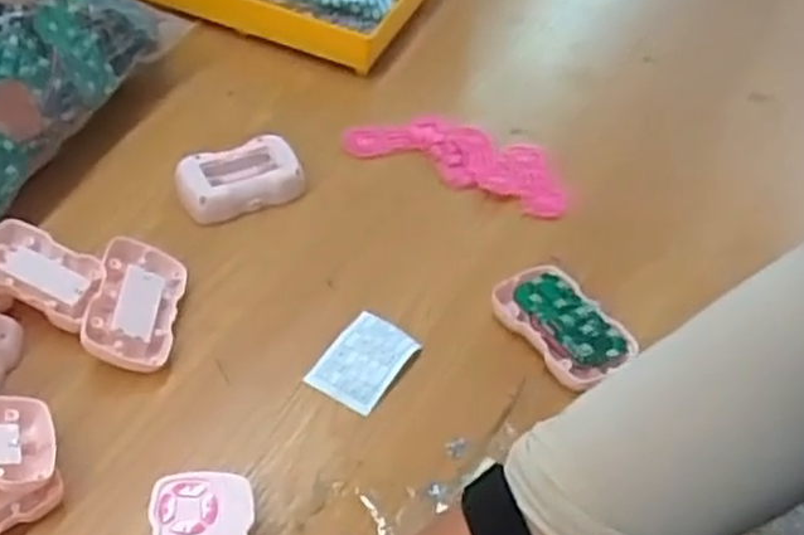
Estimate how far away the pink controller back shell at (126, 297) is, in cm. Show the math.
Edge pixels: (155, 247), (114, 368)
Real span: about 8.3 cm
Span in pixels = sqrt((155 - 114)^2 + (368 - 247)^2) = 128 px
Focal length: about 880 px
Distance = focal length * real span / span in pixels = 880 * 8.3 / 128 = 57.1 cm
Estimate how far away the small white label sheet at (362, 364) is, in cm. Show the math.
Edge pixels: (394, 324), (334, 401)
Real span: about 6.3 cm
Span in pixels = sqrt((394 - 334)^2 + (401 - 324)^2) = 98 px
Distance = focal length * real span / span in pixels = 880 * 6.3 / 98 = 56.6 cm
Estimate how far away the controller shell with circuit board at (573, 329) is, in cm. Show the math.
Edge pixels: (517, 273), (609, 373)
Real span: about 8.8 cm
Span in pixels = sqrt((609 - 517)^2 + (373 - 273)^2) = 136 px
Distance = focal length * real span / span in pixels = 880 * 8.8 / 136 = 56.9 cm
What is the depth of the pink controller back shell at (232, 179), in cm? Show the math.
Edge pixels: (178, 197), (301, 162)
Real span: about 9.4 cm
Span in pixels = sqrt((301 - 178)^2 + (197 - 162)^2) = 128 px
Distance = focal length * real span / span in pixels = 880 * 9.4 / 128 = 64.6 cm
